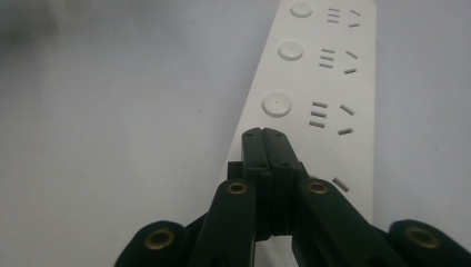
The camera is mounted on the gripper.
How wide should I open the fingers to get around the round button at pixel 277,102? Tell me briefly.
About 1.5 centimetres across.

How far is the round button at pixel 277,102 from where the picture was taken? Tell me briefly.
Its depth is about 13.1 centimetres.

